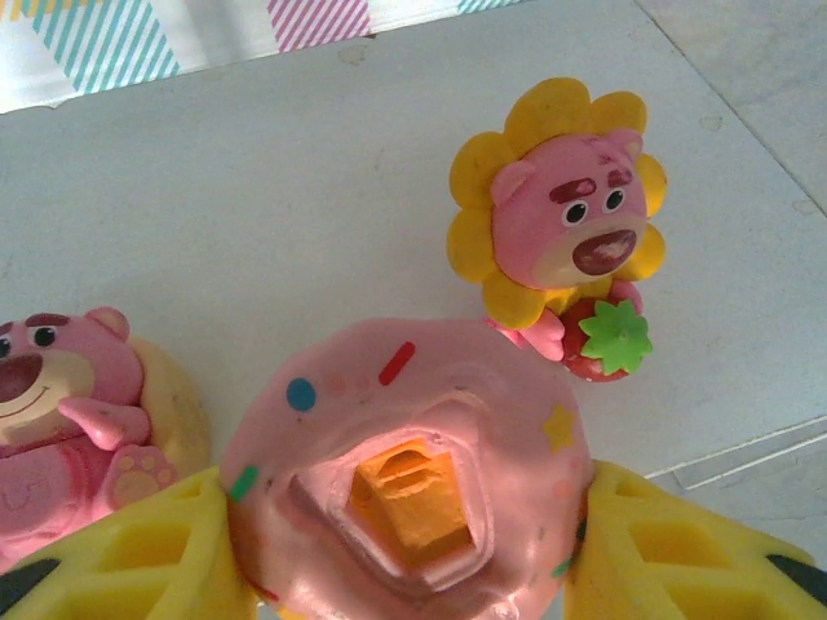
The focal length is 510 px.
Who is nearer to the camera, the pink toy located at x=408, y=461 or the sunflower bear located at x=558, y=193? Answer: The pink toy.
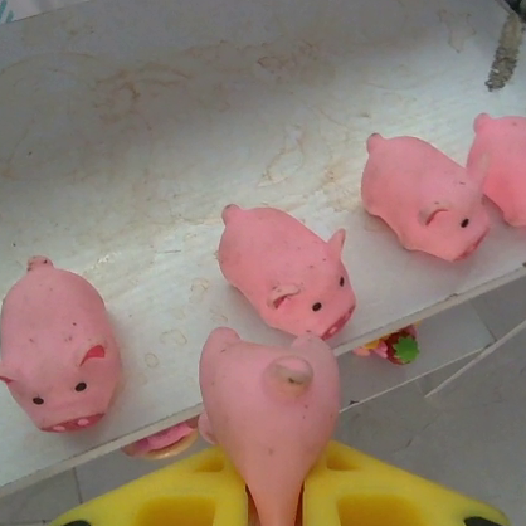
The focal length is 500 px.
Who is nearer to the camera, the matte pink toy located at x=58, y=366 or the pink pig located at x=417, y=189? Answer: The matte pink toy.
